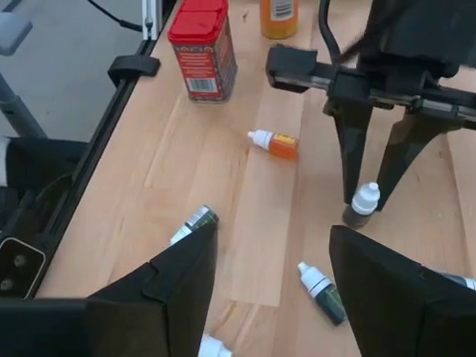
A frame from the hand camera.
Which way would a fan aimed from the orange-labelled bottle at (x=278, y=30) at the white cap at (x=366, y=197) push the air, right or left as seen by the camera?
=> right
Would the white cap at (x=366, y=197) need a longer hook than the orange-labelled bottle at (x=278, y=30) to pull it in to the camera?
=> no
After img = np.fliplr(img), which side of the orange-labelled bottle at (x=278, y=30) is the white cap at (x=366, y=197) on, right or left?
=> left
